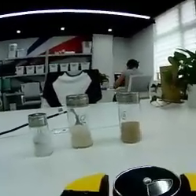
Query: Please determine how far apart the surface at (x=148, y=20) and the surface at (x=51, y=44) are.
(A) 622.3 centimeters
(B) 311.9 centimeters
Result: B
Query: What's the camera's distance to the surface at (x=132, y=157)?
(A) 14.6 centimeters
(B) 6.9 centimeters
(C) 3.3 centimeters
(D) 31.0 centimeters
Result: D
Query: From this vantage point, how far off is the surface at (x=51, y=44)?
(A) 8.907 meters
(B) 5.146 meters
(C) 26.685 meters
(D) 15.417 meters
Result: B
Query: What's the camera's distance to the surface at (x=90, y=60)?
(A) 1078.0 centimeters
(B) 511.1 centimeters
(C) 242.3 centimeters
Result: B
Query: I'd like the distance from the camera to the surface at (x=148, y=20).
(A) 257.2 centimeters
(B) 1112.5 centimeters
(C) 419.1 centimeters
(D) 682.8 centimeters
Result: C
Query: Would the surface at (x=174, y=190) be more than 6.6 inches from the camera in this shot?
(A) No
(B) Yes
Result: A
